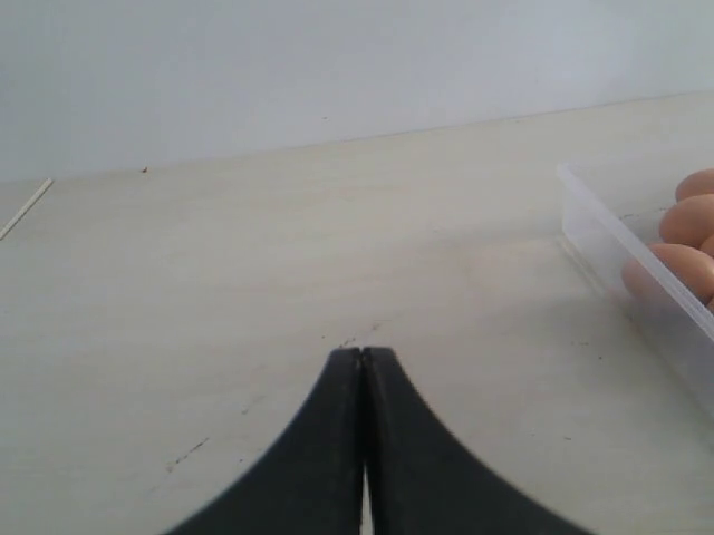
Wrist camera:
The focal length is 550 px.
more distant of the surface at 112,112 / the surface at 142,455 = The surface at 112,112
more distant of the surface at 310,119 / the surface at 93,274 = The surface at 310,119
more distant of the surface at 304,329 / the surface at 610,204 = The surface at 610,204
